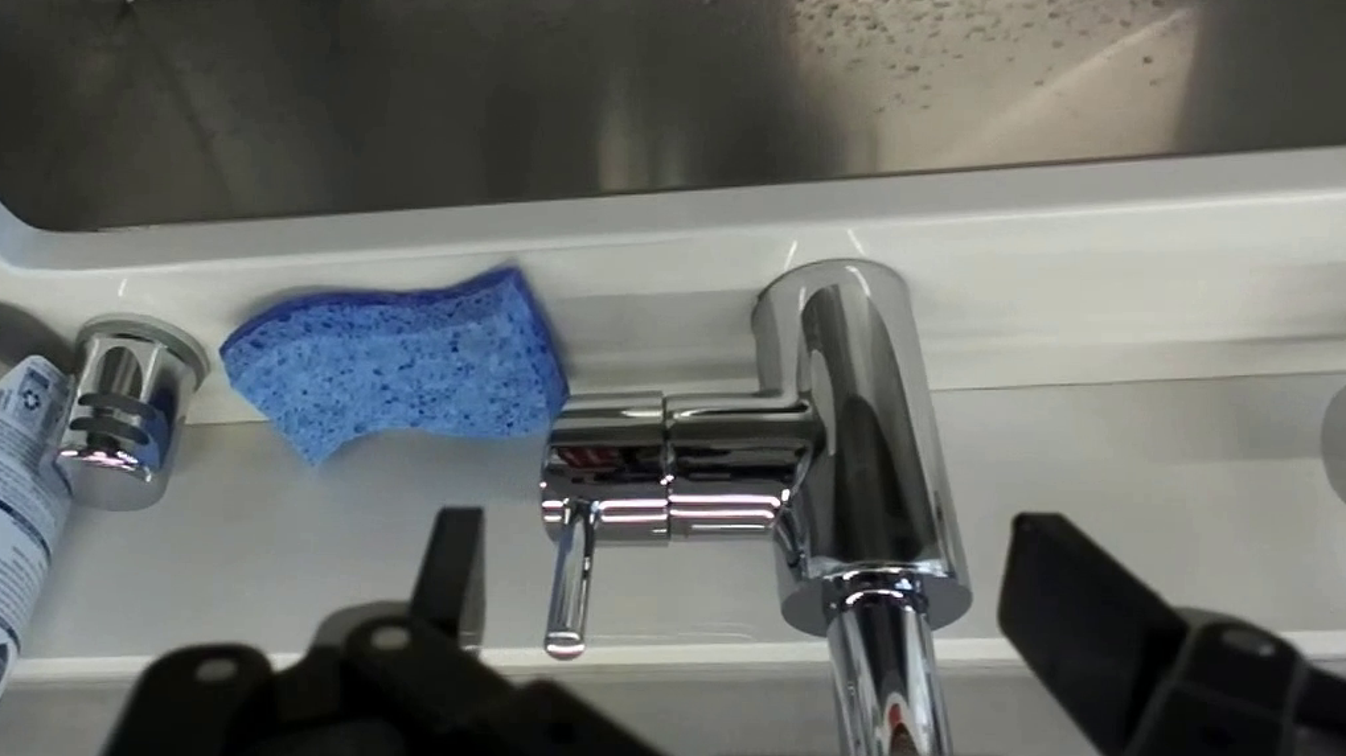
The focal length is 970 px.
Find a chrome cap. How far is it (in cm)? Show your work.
Location: (135, 413)
Edges: (116, 510), (149, 317)
Apparent size = √((149 - 116)² + (510 - 317)²) = 196 px
True size ≈ 6.9 cm
Distance from the camera = focal length · true size / apparent size = 970 · 6.9 / 196 = 34.1 cm
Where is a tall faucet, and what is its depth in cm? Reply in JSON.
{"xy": [860, 439], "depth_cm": 28.5}
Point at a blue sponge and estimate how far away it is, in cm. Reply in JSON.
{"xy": [406, 364], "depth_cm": 33.8}
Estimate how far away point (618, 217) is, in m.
0.315
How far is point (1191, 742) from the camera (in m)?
0.090
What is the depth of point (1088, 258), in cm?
31.3
